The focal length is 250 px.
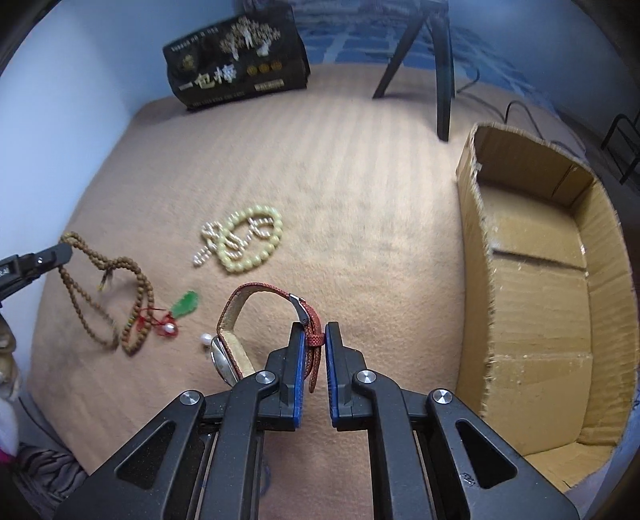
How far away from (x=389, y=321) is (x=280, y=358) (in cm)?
9.1

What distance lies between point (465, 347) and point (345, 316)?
0.278 ft

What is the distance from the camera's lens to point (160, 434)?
4.8 centimetres

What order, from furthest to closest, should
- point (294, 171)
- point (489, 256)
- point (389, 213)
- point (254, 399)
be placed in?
point (294, 171) → point (389, 213) → point (489, 256) → point (254, 399)

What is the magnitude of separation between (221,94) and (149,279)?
1.053 ft

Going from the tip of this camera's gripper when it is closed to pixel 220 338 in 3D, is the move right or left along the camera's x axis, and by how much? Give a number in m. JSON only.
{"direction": "left", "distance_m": 0.055}

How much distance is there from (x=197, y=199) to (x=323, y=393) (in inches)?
8.96

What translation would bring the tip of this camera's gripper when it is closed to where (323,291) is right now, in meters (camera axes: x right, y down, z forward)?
(0.005, -0.018, 0.046)

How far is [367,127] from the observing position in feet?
0.815

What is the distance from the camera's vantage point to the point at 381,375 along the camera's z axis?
79 mm

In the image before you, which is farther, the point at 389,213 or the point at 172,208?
the point at 172,208

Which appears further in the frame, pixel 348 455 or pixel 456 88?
pixel 456 88

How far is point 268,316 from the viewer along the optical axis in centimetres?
17.4

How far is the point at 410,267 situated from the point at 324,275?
0.209 ft

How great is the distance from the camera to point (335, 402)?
0.233 feet

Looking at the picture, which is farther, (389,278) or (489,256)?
(389,278)

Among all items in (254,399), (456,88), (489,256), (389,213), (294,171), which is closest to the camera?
(254,399)

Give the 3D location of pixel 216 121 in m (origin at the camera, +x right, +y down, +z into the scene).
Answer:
(-0.154, -0.225, 0.314)

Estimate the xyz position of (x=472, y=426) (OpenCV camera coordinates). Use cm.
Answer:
(4.5, 4.6, 4.9)

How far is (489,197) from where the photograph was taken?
0.175 metres

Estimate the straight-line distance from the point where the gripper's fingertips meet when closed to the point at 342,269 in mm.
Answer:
64

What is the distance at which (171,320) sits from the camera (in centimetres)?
18.6

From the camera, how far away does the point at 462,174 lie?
0.168 m

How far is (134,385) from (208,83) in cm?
43.6

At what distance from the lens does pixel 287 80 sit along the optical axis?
0.986 ft

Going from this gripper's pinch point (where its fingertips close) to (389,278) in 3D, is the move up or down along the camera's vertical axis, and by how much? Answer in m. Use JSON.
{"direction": "up", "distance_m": 0.027}

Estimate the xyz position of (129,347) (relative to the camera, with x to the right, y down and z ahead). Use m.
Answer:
(-0.182, 0.080, 0.180)
